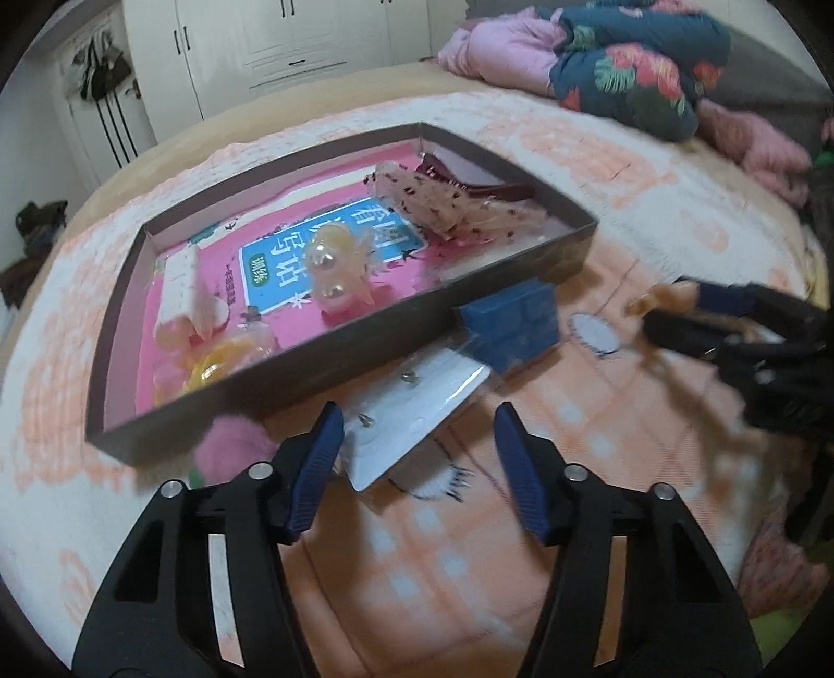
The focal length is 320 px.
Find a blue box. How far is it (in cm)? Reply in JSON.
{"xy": [514, 324], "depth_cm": 12.9}
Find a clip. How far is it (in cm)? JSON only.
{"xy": [659, 297], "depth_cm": 11.8}
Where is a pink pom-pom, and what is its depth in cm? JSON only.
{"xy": [229, 448], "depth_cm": 8.9}
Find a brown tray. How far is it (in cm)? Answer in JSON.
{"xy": [364, 334], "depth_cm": 12.5}
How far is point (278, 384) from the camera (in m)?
0.12
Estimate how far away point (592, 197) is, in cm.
24.0
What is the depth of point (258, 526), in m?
0.06
